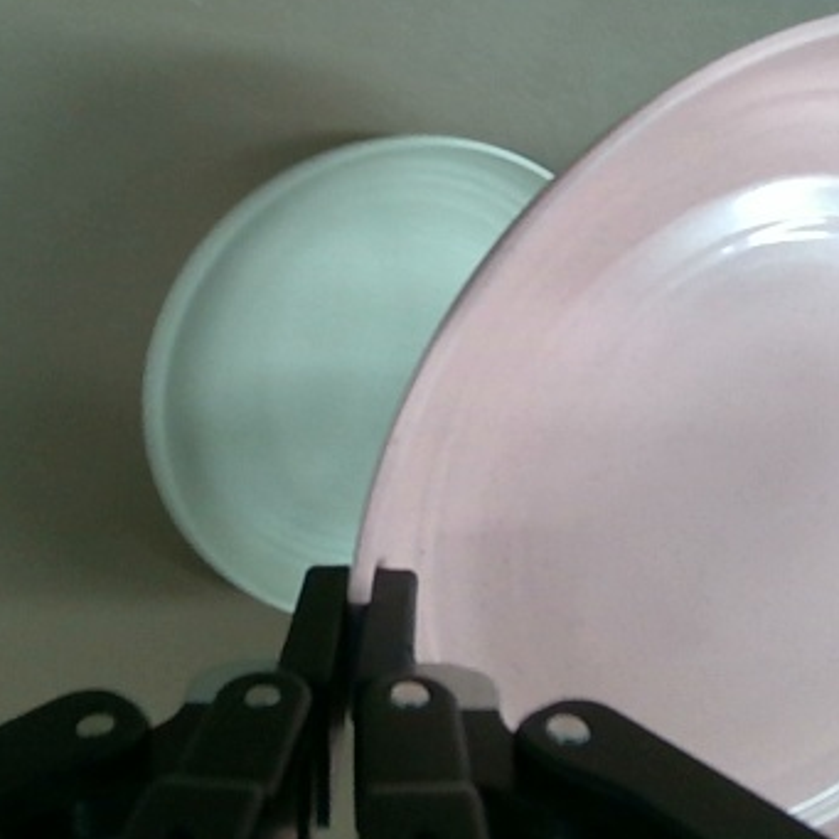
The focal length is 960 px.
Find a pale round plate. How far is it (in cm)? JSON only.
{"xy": [294, 370], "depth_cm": 34.8}
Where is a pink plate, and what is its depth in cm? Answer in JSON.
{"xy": [805, 439], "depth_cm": 19.1}
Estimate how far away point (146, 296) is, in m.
0.347
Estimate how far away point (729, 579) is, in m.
0.194
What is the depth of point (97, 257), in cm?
33.9
